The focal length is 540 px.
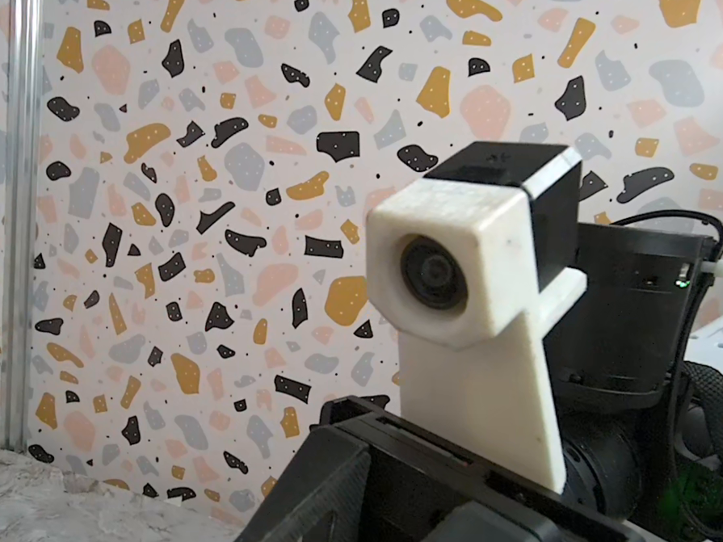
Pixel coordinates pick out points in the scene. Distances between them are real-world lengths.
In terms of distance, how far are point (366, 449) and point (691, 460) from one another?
0.156 metres

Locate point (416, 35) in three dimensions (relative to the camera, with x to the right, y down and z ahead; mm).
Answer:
(57, -263, 726)

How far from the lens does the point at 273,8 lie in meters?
0.736

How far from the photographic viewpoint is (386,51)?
0.729 meters

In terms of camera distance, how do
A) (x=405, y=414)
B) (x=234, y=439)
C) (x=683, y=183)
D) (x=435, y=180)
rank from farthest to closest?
(x=234, y=439) > (x=683, y=183) > (x=405, y=414) > (x=435, y=180)

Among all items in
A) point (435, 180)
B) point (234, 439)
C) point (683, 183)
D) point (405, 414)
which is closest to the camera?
point (435, 180)

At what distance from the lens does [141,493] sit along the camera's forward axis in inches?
26.99

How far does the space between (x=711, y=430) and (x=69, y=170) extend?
79.3 centimetres

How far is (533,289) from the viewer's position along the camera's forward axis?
134 mm

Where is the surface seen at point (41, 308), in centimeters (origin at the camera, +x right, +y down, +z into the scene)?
(-49.9, 5.4, 76.8)

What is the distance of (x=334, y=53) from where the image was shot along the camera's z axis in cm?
73.3

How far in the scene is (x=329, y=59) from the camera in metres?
0.734

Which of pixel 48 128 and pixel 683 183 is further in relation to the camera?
pixel 48 128

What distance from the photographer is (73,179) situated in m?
0.757

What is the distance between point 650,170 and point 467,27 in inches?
10.23

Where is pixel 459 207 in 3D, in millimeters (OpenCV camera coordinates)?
(20, -12, 126)

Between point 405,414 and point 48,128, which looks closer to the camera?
point 405,414

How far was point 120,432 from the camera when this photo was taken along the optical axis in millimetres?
760

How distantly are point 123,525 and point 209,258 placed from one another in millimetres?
352

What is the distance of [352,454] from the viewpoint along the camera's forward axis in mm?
155

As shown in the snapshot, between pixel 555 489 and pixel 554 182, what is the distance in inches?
3.08

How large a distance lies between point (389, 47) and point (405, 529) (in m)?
0.660

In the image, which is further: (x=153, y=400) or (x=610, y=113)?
(x=153, y=400)
